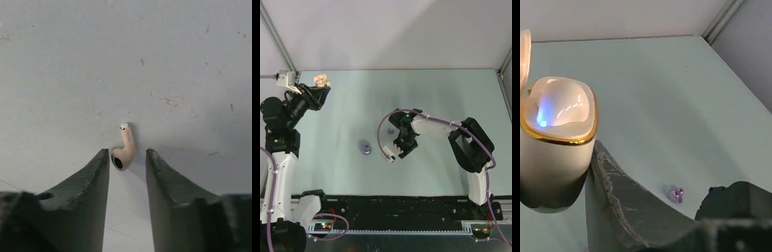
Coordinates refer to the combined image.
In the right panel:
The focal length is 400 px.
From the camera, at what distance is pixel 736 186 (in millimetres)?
383

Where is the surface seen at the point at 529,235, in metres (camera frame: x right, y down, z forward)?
(-0.146, 0.138, 0.495)

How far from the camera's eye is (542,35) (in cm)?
74.6

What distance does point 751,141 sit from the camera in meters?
0.867

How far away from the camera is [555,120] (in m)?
0.106

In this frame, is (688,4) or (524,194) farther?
(688,4)

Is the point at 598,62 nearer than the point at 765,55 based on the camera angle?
Yes

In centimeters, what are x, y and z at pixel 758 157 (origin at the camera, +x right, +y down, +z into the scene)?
(20.9, 5.8, 84.4)

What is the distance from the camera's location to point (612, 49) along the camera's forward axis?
849 mm

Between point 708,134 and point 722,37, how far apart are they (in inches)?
15.22

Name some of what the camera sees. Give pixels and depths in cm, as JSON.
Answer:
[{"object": "cream-white charging case", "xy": [556, 140], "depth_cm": 10.3}]

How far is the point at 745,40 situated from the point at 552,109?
1.006 meters

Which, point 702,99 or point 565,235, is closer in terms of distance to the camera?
point 565,235

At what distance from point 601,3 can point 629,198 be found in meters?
0.729

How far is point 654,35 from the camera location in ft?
3.172

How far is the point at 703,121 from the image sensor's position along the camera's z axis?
2.733 ft

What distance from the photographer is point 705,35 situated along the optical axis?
3.607 ft

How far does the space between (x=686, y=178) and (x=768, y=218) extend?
33.2 cm
